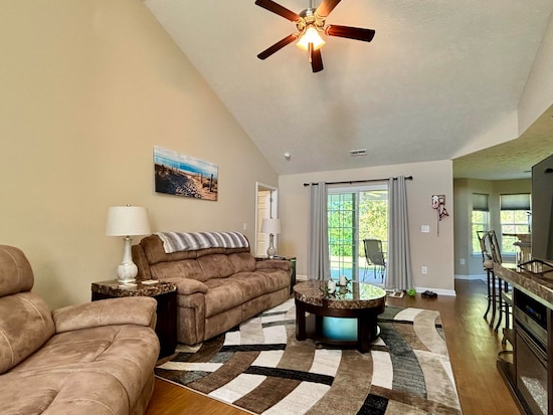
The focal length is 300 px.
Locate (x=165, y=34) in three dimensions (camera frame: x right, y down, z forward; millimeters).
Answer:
(-1381, -2144, 3774)

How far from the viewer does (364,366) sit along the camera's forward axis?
2.31 metres

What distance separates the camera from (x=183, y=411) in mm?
1746

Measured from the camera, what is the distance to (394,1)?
298 cm

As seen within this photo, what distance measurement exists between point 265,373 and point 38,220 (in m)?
2.20

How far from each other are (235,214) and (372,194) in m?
2.71

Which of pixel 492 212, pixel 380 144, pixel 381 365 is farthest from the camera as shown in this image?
pixel 492 212

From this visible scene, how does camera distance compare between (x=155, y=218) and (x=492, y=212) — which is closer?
(x=155, y=218)

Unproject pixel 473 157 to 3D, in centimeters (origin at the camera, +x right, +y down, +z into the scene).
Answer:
(324, -82, 488)

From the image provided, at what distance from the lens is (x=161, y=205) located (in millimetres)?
3655

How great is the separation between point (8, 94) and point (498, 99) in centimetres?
510

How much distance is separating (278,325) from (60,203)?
7.98 feet

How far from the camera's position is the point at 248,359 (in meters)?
2.43

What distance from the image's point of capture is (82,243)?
9.05ft

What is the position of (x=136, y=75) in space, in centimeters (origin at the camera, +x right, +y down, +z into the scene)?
(-156, -145, 335)

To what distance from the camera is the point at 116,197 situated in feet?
10.2

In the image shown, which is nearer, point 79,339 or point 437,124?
point 79,339

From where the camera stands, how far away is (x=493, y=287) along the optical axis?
3.39 meters

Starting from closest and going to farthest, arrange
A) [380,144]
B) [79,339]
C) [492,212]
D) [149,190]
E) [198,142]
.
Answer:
1. [79,339]
2. [149,190]
3. [198,142]
4. [380,144]
5. [492,212]

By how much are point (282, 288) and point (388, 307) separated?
4.92 feet

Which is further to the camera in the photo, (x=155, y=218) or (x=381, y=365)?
(x=155, y=218)

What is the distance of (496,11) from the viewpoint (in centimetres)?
289

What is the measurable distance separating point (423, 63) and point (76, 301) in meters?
4.46
